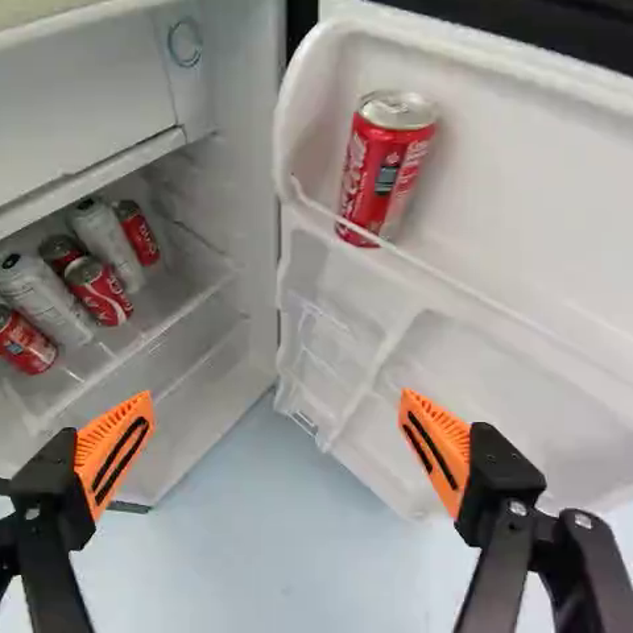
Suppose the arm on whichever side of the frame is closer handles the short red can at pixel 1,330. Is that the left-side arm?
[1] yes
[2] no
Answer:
1
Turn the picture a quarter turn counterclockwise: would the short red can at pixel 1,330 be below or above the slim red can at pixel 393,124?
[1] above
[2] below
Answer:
2
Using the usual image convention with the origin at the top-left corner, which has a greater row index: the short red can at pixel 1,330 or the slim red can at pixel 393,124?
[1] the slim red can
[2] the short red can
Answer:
2
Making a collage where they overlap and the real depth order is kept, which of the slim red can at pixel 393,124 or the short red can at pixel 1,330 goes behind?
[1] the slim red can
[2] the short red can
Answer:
2
